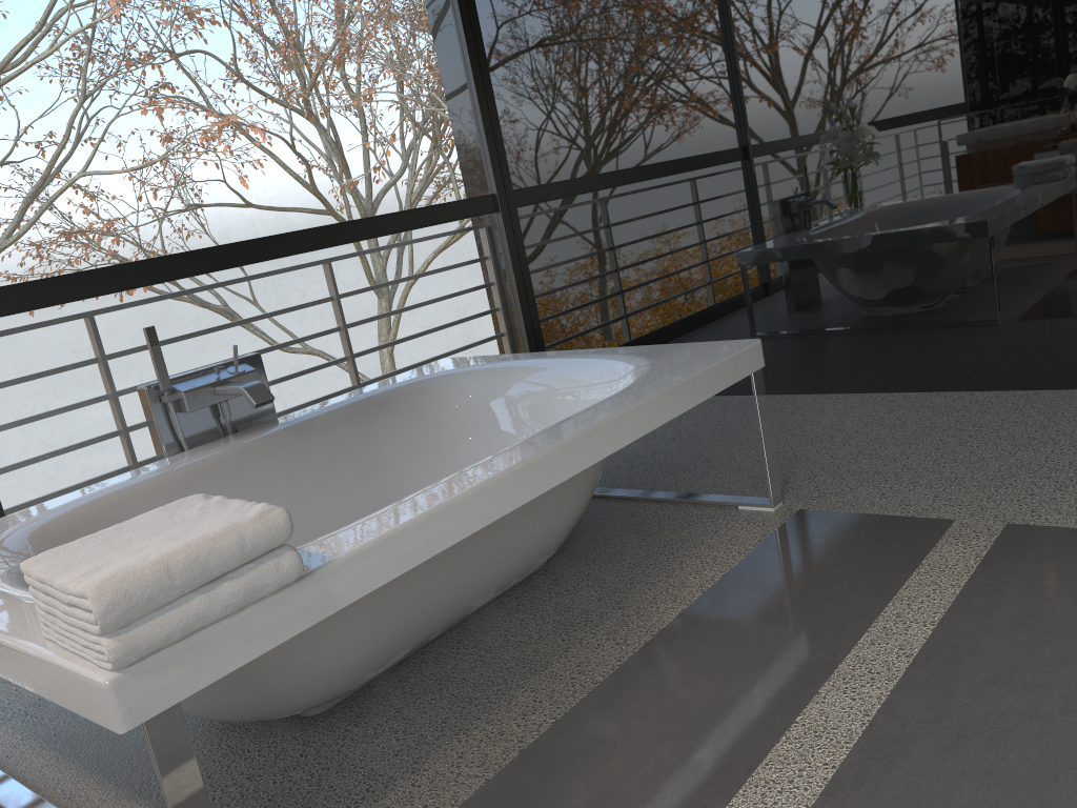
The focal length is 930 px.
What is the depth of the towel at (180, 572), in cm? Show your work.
Endpoints: (40, 625), (292, 527)
Physical size ≈ 42.5 cm
Apparent size = sqrt((292 - 40)^2 + (625 - 527)^2) = 270 px
Distance = focal length * physical size / apparent size = 930 * 42.5 / 270 = 146.4 cm
